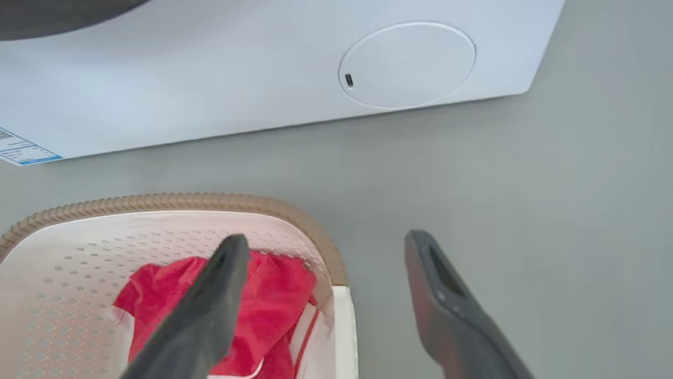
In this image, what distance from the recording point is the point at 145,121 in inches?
15.40

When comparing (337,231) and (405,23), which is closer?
(405,23)

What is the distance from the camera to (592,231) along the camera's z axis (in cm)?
33.5

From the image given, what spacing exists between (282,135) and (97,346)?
28.0cm

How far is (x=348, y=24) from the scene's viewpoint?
0.27m

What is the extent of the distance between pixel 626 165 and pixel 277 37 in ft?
1.03

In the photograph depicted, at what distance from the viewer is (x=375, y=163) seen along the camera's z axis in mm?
396

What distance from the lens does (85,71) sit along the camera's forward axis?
30.4 centimetres

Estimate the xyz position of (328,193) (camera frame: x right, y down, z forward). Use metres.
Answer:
(-0.007, 0.004, 0.394)

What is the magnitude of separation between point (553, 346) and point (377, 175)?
204 mm

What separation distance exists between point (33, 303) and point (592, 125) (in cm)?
51.9

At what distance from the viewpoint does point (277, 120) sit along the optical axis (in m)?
0.40

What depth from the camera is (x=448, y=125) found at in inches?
15.41

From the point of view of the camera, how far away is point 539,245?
341 mm

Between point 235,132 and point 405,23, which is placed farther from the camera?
point 235,132

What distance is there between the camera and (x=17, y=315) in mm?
309

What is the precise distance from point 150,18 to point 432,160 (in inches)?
10.63

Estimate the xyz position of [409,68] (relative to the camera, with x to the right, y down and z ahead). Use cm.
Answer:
(6.0, -10.0, 32.4)

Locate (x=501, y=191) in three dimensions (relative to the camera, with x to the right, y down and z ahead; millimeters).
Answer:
(150, 2, 362)

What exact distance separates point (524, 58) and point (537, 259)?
0.17 m
